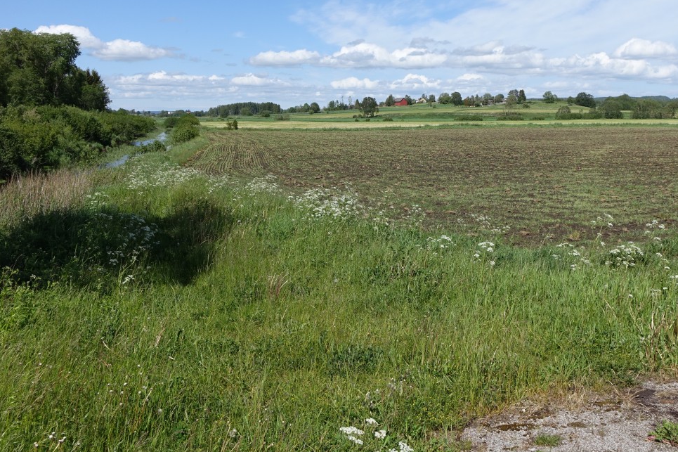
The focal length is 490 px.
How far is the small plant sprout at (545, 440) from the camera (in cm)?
355.9
